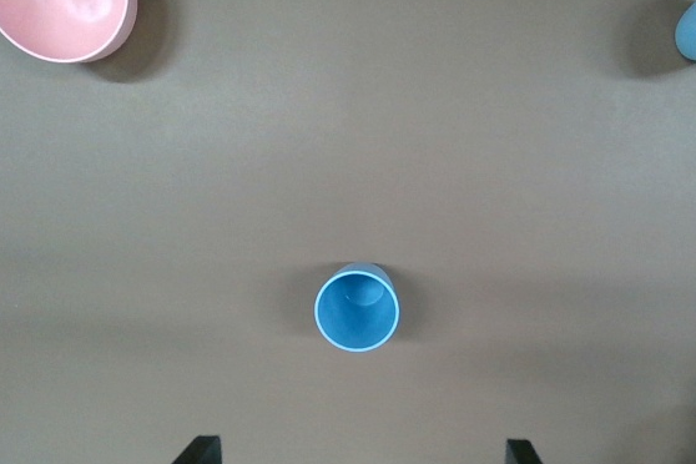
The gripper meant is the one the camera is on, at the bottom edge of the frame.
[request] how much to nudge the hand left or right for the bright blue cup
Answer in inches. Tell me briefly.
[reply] About 1.3in to the left.
